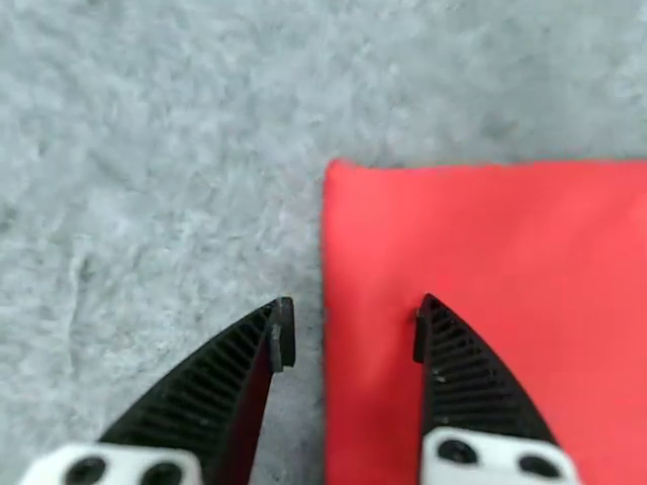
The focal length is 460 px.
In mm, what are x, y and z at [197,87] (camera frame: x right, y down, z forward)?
(-31, -41, 126)

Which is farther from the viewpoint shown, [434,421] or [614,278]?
[614,278]

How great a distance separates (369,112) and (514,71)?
4.7 cm

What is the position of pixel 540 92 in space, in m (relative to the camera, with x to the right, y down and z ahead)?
(0.072, -0.046, 0.145)

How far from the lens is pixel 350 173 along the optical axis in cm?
13.9

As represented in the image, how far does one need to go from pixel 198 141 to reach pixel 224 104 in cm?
1.3

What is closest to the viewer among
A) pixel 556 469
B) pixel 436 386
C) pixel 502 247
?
pixel 556 469

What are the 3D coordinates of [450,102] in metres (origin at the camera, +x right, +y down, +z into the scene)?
(0.042, -0.041, 0.141)

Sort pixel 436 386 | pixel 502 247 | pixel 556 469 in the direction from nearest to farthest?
pixel 556 469 → pixel 436 386 → pixel 502 247

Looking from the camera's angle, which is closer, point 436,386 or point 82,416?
point 436,386

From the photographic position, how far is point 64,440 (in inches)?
5.29

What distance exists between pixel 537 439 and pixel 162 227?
102 mm

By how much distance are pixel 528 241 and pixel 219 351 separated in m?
0.105

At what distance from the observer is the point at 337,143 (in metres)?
0.138

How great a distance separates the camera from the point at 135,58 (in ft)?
0.397

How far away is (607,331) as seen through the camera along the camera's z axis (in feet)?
0.503

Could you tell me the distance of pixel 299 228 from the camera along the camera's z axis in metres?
0.139

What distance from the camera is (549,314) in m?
0.152

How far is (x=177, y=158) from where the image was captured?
12.8 centimetres

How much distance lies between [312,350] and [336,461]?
0.038 metres

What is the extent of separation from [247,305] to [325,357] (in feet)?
0.096

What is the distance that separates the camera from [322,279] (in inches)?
5.63
